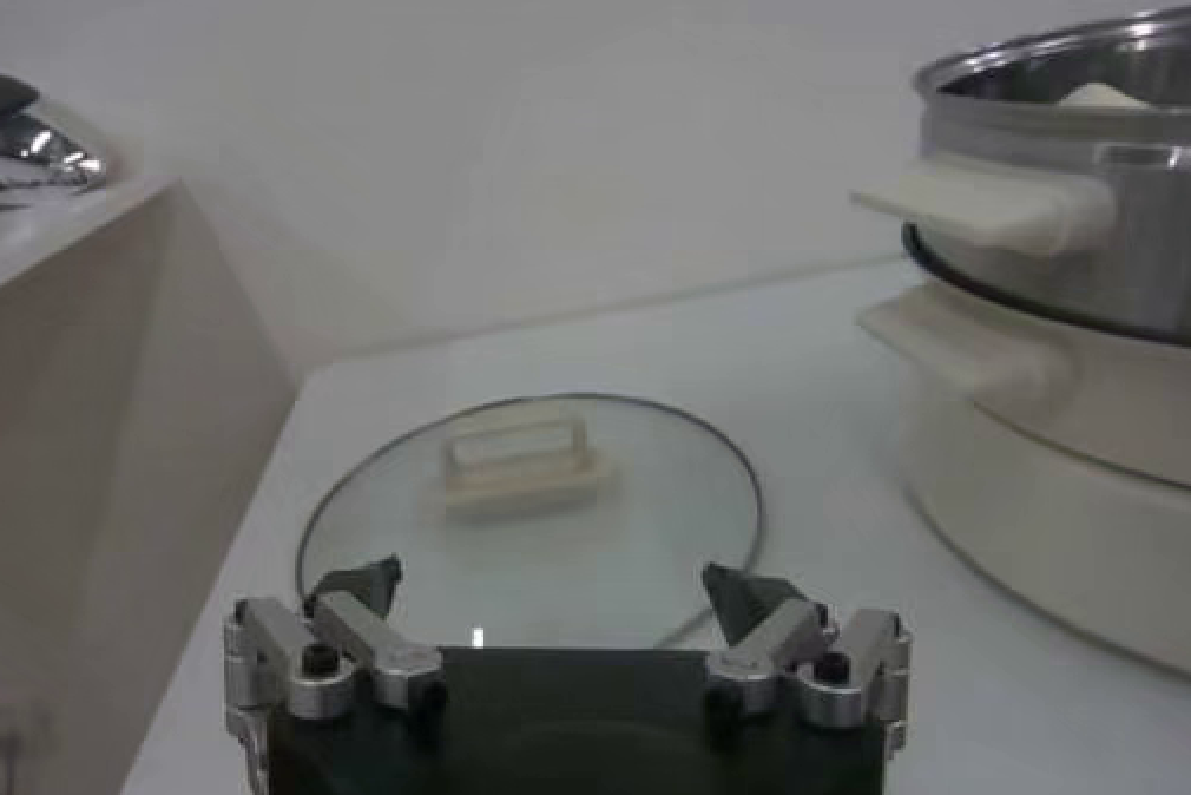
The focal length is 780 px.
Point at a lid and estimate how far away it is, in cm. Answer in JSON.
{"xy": [555, 508], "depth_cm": 48.0}
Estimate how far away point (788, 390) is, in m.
0.559
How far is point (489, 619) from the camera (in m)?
0.406
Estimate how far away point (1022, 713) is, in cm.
31.1
